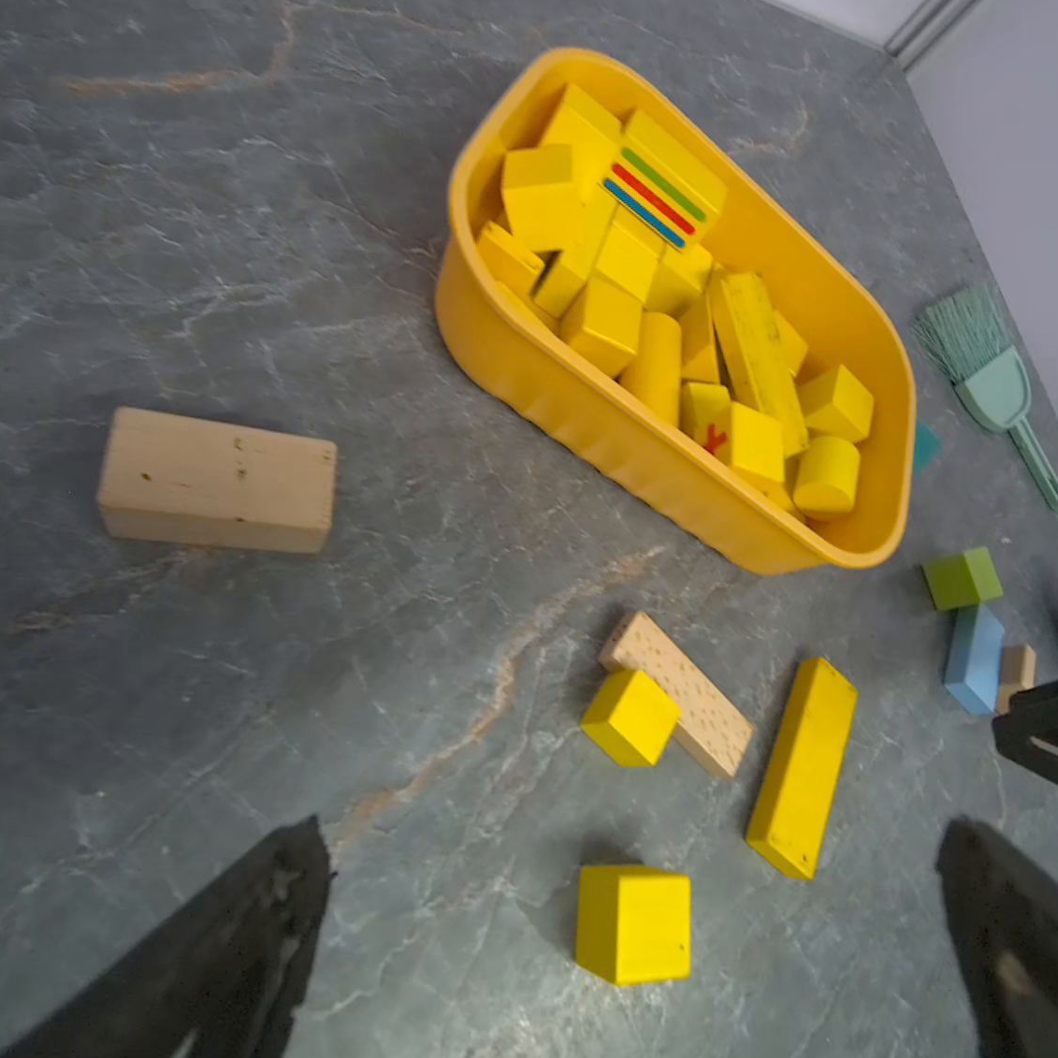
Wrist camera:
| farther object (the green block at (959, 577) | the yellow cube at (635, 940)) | green block |
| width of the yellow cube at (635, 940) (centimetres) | 4.0 |
